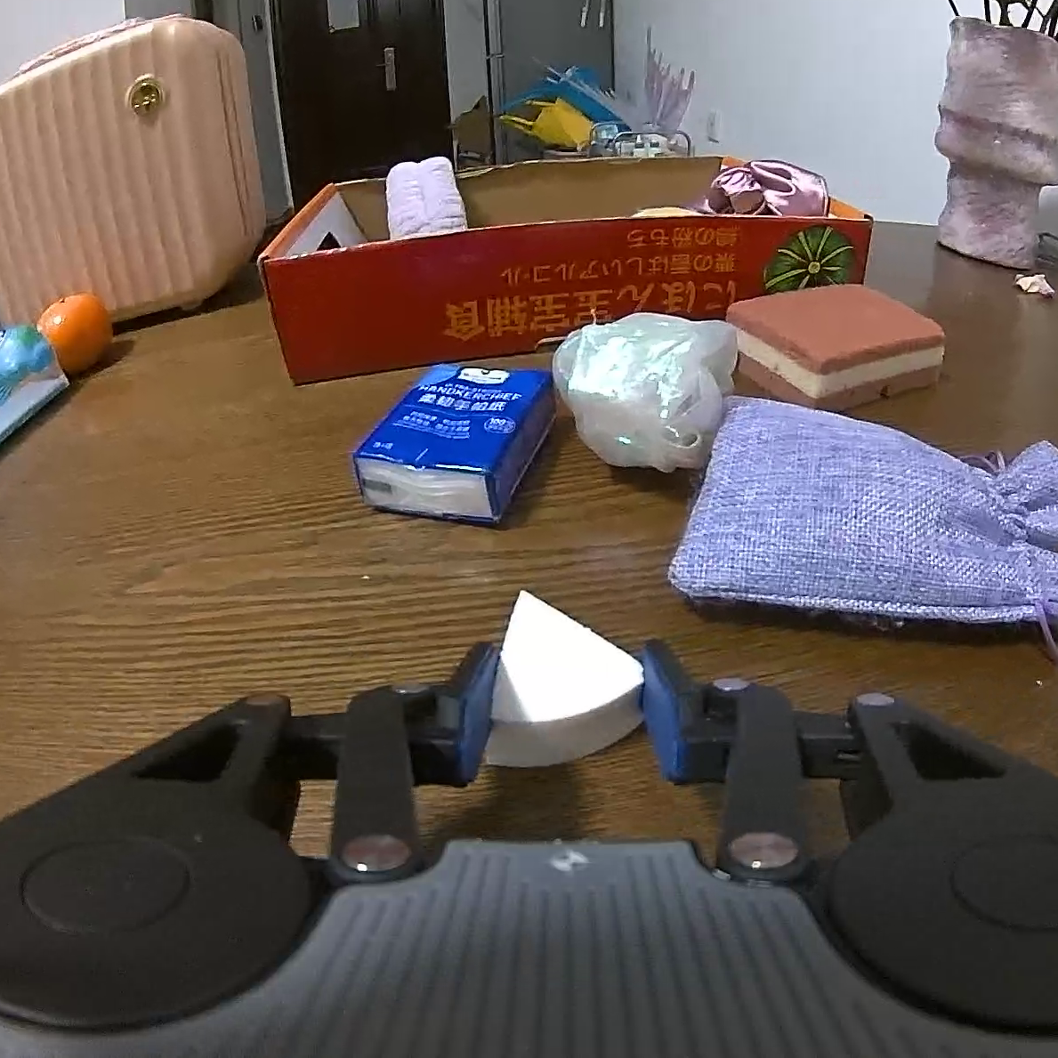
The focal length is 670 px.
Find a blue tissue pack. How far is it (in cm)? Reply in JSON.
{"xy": [454, 449], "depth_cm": 22.3}
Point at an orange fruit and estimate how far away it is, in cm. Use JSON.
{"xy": [74, 325], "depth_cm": 35.1}
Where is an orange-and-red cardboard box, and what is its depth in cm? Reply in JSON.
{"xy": [553, 256], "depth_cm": 30.8}
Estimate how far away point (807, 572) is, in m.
0.174
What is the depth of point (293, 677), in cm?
17.6
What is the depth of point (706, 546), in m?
0.186
